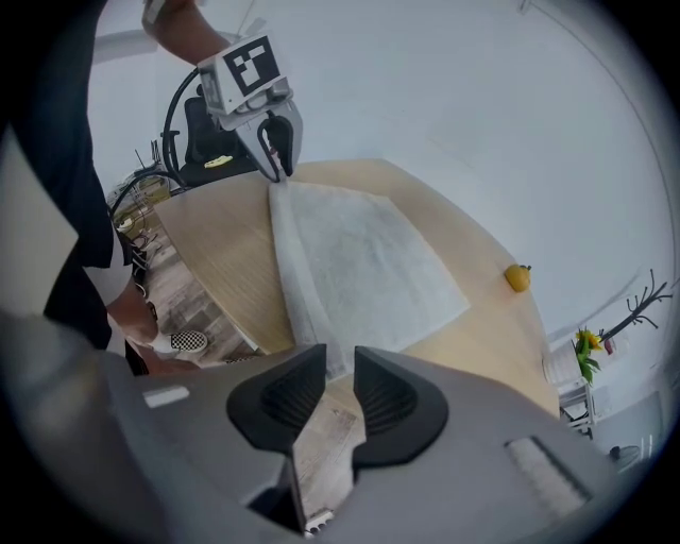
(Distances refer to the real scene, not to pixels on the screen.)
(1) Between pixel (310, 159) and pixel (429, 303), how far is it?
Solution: 122.7 centimetres
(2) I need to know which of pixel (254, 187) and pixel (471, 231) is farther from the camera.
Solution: Pixel (471, 231)
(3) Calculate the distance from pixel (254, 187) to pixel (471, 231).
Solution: 74.1 centimetres
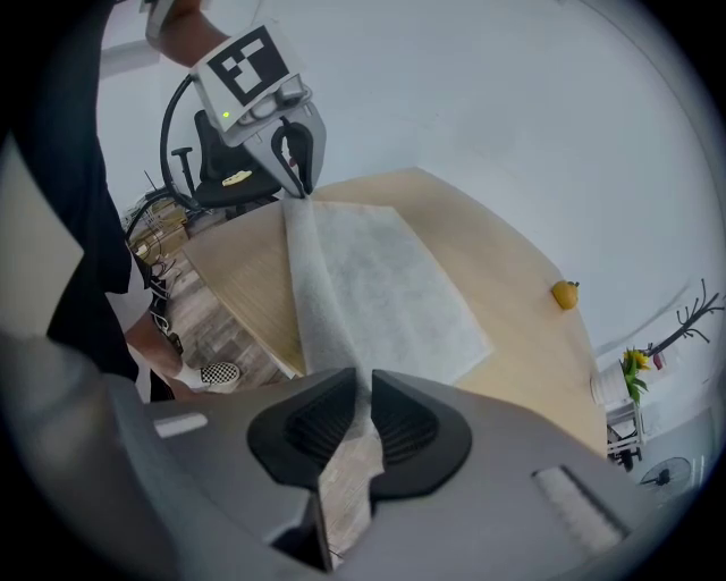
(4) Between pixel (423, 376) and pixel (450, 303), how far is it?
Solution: 10.8 centimetres
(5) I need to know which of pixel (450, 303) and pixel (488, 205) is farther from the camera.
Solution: Pixel (488, 205)
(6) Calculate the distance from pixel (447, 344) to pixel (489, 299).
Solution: 14.5 centimetres
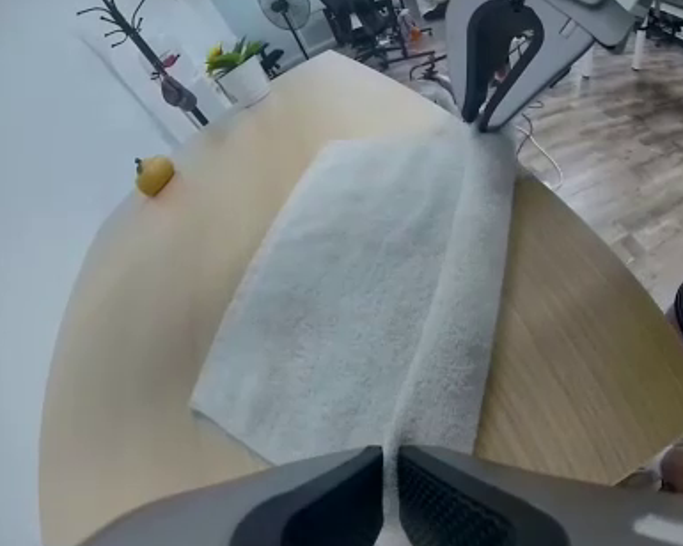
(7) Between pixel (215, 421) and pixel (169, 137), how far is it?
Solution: 211.1 centimetres
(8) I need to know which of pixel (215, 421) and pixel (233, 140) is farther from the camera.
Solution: Pixel (233, 140)
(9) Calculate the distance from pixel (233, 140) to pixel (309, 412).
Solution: 54.6 centimetres
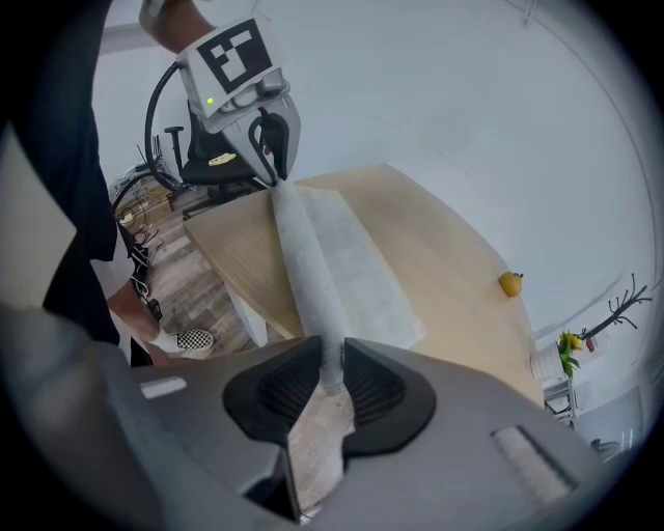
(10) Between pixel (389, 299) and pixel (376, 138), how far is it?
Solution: 98.8 centimetres
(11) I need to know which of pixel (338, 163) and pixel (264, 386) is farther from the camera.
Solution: Pixel (338, 163)
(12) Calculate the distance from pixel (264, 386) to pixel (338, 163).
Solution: 117.2 centimetres
